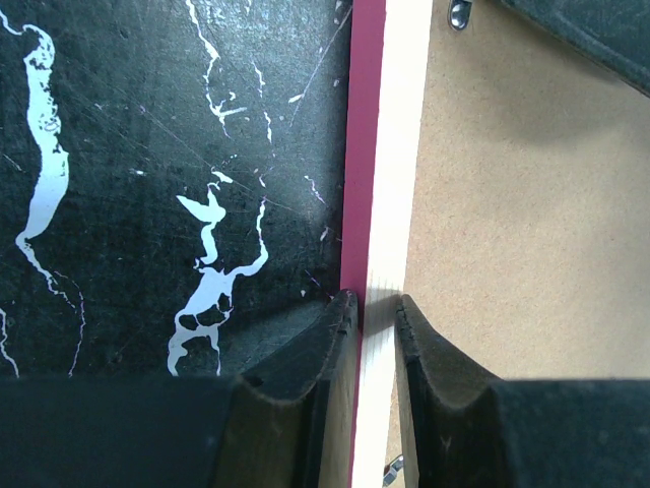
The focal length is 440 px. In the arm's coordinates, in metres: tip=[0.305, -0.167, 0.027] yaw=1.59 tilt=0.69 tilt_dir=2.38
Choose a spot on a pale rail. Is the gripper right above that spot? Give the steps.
Pale rail: at (391, 154)
Spot straight below the gripper: (374, 299)
Error right in the picture ≈ 0.006 m
Error up in the picture ≈ 0.049 m
Picture right, in the arm's axes = (cos(yaw), sin(yaw)) = (cos(1.59), sin(1.59)) = (-0.019, 1.000)
Picture up, in the arm's axes = (-sin(yaw), cos(yaw)) = (-1.000, -0.019)
Move = error right × picture right + error up × picture up = 0.006 × (-0.019, 1.000) + 0.049 × (-1.000, -0.019) = (-0.049, 0.005) m
Goal = tip + move = (0.305, -0.167) + (-0.049, 0.005) = (0.256, -0.162) m
Distance to move = √((-0.049)² + 0.005²) = 0.049 m
Lined up (within 0.02 m)? 0.049 ≥ 0.02, so no
